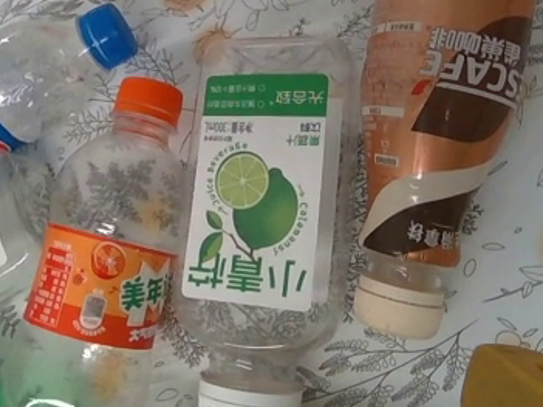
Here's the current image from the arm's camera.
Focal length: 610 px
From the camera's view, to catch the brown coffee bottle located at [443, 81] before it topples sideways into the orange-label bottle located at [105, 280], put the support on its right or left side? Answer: left
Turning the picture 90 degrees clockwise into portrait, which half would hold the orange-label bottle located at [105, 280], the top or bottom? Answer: top
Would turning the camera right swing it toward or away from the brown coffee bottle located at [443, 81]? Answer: toward
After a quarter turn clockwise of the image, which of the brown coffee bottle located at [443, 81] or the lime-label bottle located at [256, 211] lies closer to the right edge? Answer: the brown coffee bottle
